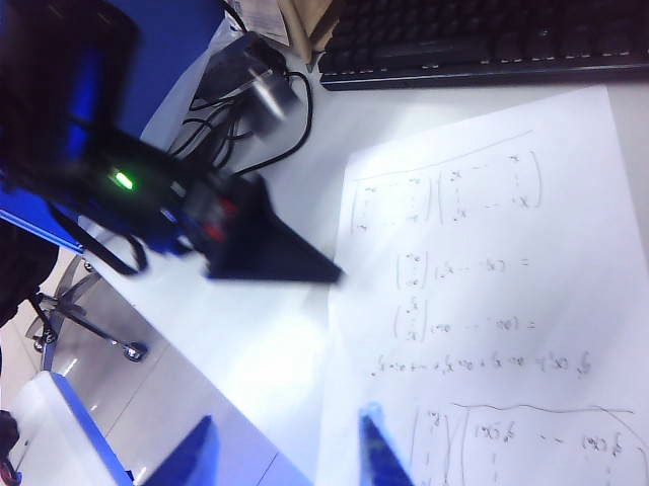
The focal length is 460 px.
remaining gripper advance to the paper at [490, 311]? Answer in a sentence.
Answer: Depth-wise, along the approach, the paper at [490, 311] lies in front of the fingers by 6.8 inches.
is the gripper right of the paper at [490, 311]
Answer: No.
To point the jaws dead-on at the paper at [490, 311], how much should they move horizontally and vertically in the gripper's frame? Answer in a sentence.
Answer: Aligning the claw with the paper at [490, 311] in gripper coordinates takes 4.3 inches to the right and 4.5 inches down.
